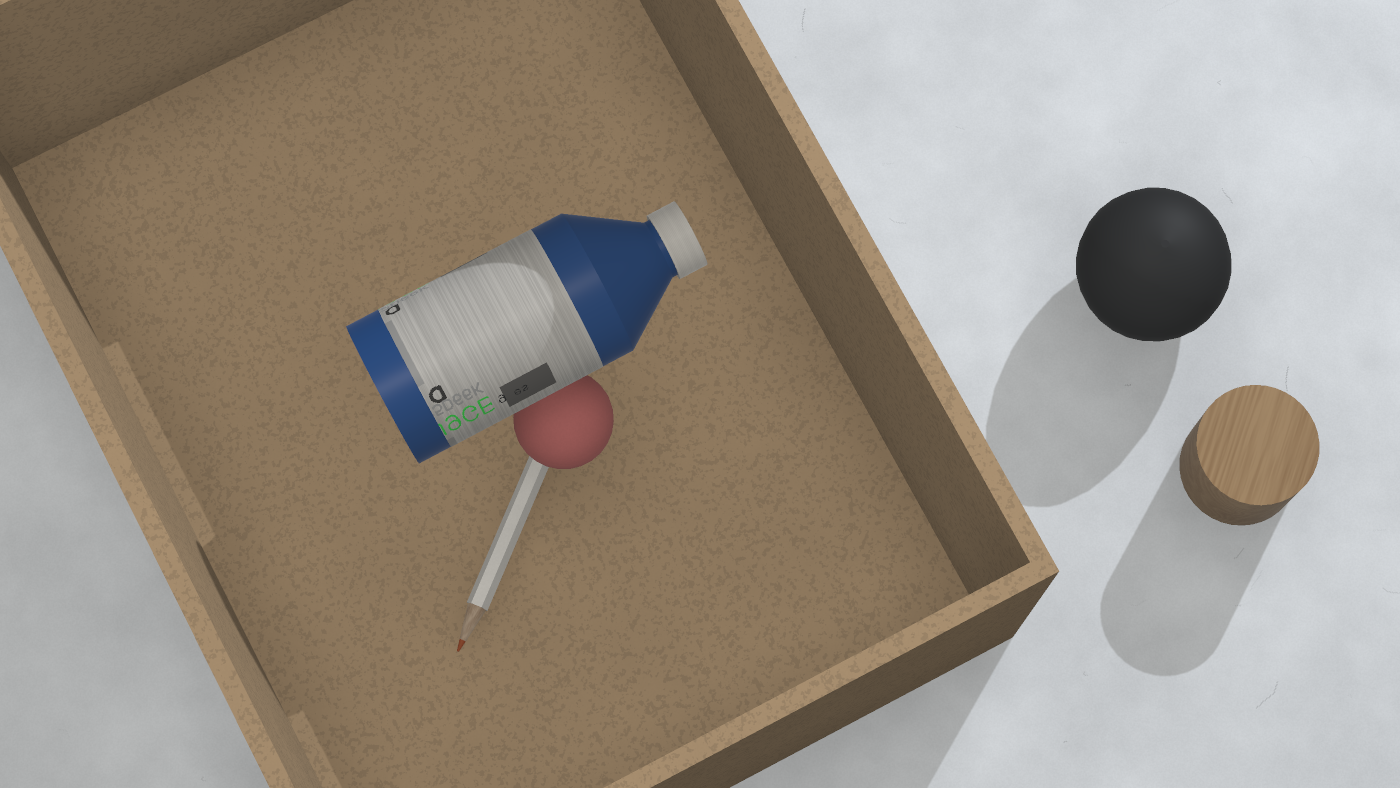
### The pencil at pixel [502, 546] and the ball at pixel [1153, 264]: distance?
Approximately 30 cm

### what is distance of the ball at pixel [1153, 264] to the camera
Approximately 131 cm

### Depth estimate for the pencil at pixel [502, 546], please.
Approximately 133 cm

